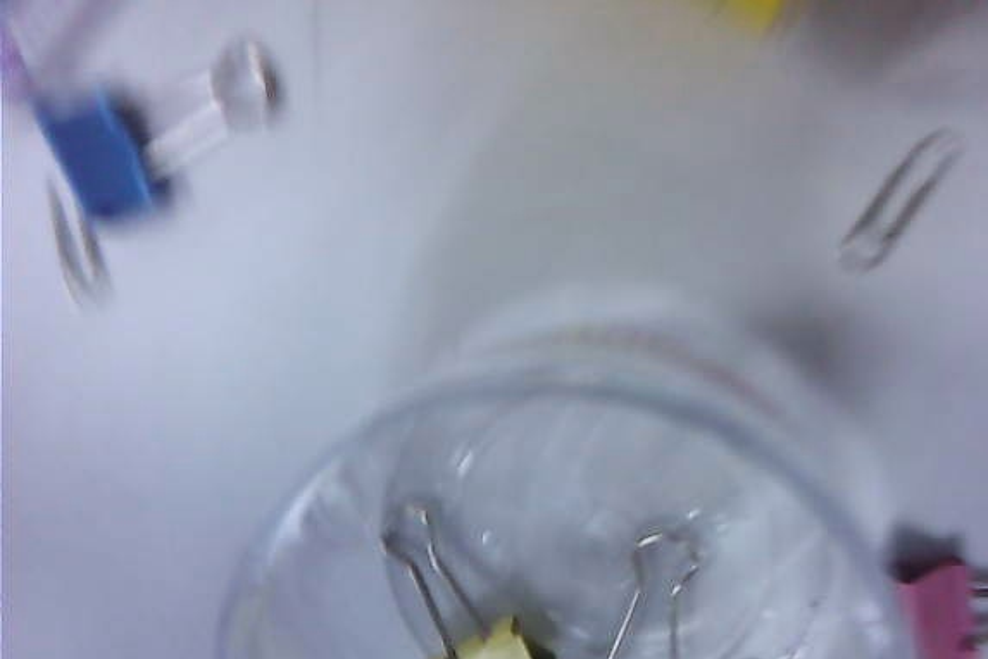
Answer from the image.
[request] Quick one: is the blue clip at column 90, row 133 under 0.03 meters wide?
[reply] yes
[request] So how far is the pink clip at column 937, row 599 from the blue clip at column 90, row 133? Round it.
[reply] 0.20 meters
